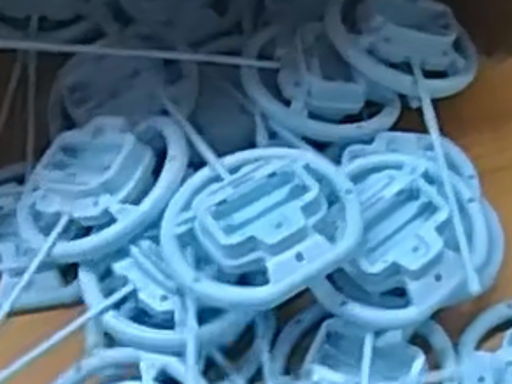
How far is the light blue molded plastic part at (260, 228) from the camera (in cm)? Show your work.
Endpoints: (160, 227), (362, 227)
Actual span: about 10.7 cm
Span in pixels = 362 - 160 = 202 px
Focal length: about 1000 px
Depth = focal length * actual span / span in pixels = 1000 * 10.7 / 202 = 53.0 cm
